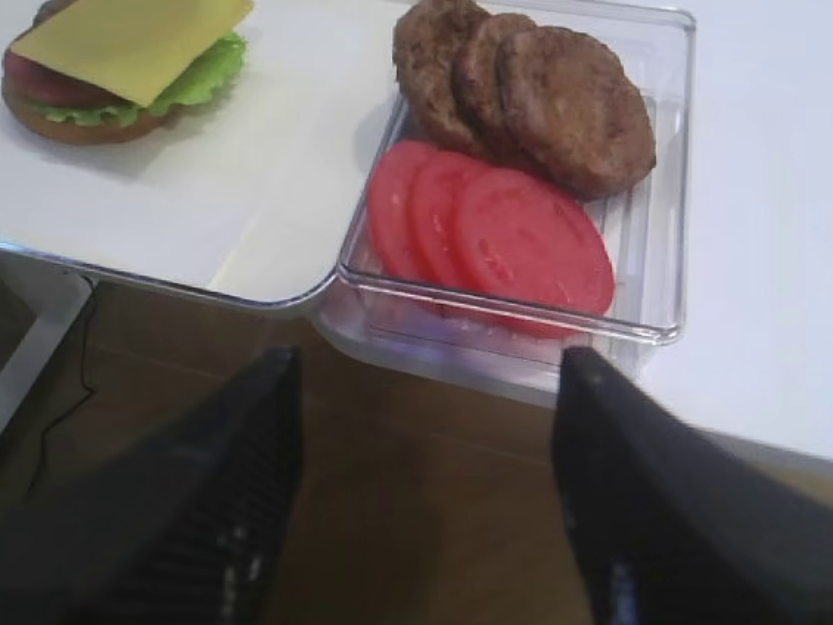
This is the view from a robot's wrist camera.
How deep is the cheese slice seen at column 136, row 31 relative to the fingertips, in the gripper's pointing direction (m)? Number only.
0.275
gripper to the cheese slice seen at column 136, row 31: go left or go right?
left
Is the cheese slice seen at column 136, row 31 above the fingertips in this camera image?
yes
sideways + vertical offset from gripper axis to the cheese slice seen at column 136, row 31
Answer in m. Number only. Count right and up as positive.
-0.147, 0.037
